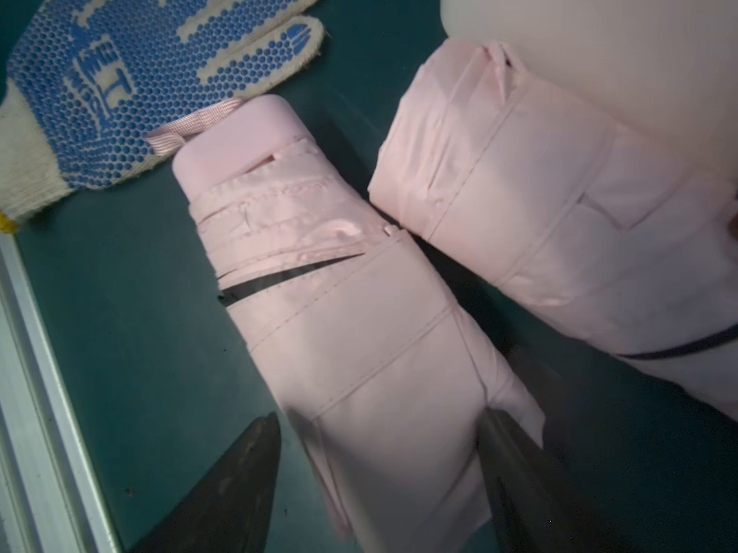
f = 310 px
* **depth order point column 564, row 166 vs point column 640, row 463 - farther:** point column 640, row 463
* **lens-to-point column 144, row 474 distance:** 0.155 m
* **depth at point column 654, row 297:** 0.089 m
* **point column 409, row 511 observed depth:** 0.091 m
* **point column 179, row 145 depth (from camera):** 0.159 m
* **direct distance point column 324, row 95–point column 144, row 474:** 0.195 m
